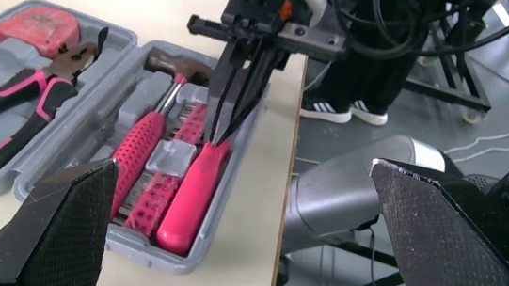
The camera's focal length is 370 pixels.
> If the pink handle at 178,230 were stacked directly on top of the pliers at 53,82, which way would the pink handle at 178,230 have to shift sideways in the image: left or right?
Left
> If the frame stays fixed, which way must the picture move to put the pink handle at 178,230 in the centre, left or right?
Right
